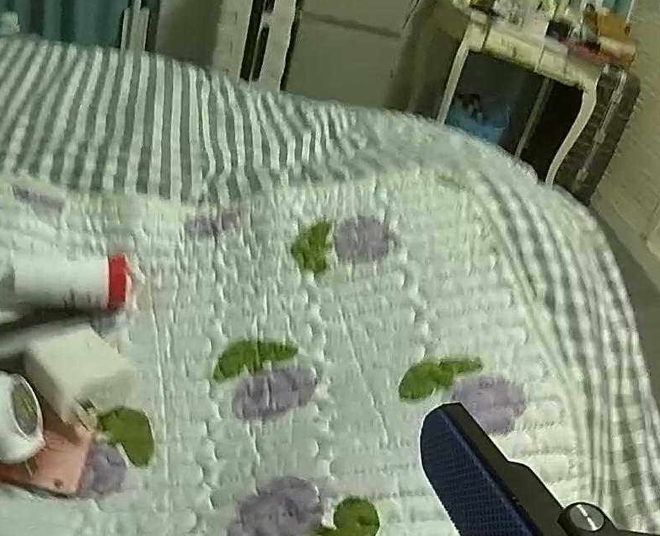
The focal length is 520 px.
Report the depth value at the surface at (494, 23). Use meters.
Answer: I'd say 1.766 meters.
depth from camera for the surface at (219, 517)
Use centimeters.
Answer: 23.4 centimeters.
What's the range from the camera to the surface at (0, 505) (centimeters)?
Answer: Roughly 21.8 centimeters.
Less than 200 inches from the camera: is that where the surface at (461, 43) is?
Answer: yes
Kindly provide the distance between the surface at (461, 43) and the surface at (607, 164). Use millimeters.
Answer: Straight line: 1026 millimeters.
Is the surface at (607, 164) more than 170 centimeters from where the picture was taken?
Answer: yes
